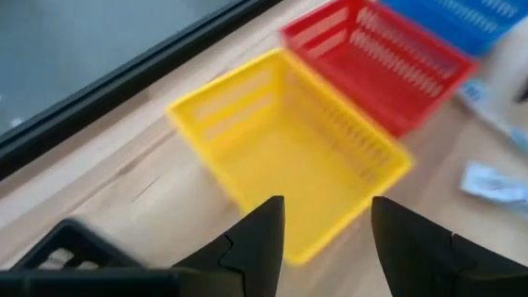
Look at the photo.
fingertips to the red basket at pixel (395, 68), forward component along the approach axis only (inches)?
Only counting the approach direction, the red basket at pixel (395, 68) is forward of the fingertip plane by 9.5 in.
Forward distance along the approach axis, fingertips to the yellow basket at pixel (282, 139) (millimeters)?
Projected onto the approach axis, the distance from the fingertips to the yellow basket at pixel (282, 139) comes to 177 mm.
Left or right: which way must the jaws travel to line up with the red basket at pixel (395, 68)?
Relative to my fingers, the red basket at pixel (395, 68) is on my right.
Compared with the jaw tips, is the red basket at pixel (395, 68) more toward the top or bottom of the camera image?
The red basket at pixel (395, 68) is nearer the top of the camera image than the jaw tips.
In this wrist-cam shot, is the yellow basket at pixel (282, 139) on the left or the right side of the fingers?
Measured against the claw, the yellow basket at pixel (282, 139) lies left.
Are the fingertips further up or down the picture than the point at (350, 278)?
The fingertips are further up in the picture.
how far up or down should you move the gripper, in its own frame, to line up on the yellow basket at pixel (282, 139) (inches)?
For the arm to point straight at the yellow basket at pixel (282, 139), its up/down shift in the gripper's frame is 0.9 in down.
